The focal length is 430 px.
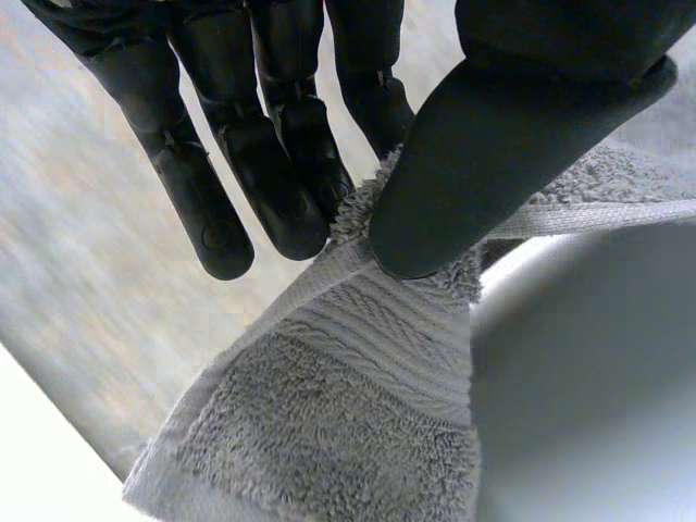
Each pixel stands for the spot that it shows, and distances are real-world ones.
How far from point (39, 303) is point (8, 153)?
0.19 metres

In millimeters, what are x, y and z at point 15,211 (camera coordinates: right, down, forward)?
(-411, -66, 521)

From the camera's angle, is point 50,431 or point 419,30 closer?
point 50,431

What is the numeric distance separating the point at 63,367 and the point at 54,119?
314 millimetres

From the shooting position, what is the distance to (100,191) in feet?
1.77

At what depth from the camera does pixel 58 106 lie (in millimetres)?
521

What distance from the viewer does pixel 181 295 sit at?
0.57 metres

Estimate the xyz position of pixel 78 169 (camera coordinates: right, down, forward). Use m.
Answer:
(-0.340, -0.120, 0.532)

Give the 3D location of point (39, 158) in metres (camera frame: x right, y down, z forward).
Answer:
(-0.382, -0.131, 0.521)

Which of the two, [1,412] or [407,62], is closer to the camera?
[1,412]

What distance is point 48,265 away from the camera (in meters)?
0.53

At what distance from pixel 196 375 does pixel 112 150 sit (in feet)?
1.03

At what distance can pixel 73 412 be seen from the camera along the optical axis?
1.823 ft

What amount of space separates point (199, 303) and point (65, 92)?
308mm

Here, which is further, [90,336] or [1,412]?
[90,336]

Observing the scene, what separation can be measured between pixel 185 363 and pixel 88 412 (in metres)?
0.14

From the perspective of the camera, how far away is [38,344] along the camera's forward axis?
540mm

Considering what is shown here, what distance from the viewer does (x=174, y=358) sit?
22.68 inches

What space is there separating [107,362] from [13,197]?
235mm

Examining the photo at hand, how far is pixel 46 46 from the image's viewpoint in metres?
0.51

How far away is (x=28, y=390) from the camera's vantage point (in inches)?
20.03
